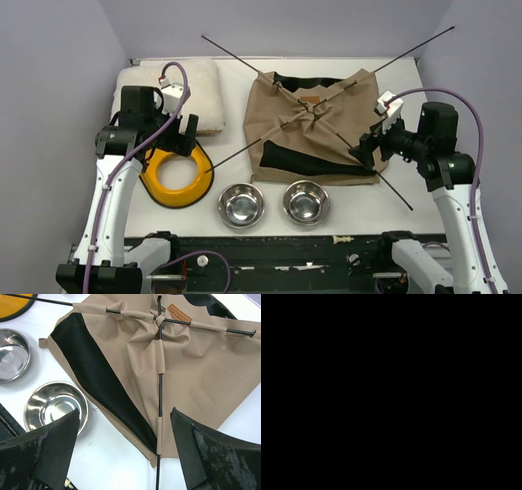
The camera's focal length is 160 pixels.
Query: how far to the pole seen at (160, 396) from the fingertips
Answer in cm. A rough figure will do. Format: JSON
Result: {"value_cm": 19}
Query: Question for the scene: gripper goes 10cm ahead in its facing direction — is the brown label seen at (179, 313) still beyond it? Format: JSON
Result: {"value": true}
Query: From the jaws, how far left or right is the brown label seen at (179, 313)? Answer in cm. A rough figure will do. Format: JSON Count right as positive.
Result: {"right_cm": 12}
